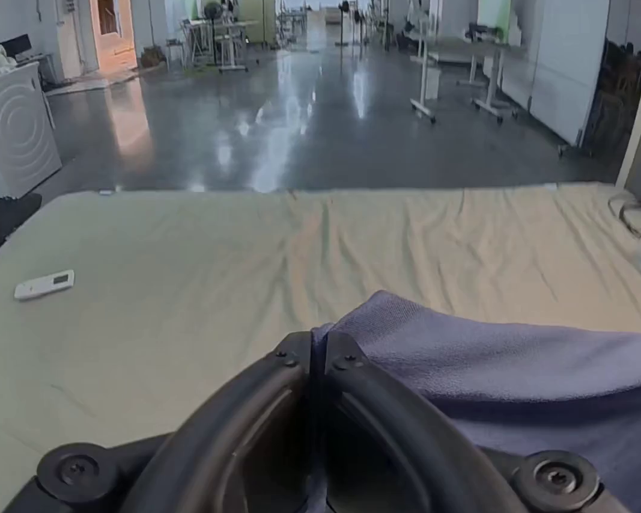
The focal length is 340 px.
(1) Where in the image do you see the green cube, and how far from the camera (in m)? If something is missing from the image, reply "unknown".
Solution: unknown
(2) Check whether the distance from the camera to the white remote is below 0.3 meters. True or false? If something is missing from the image, reply "unknown".
Solution: False
(3) Is it the point at (300, 291) or the point at (46, 152) that's closer to the camera?
Solution: The point at (300, 291)
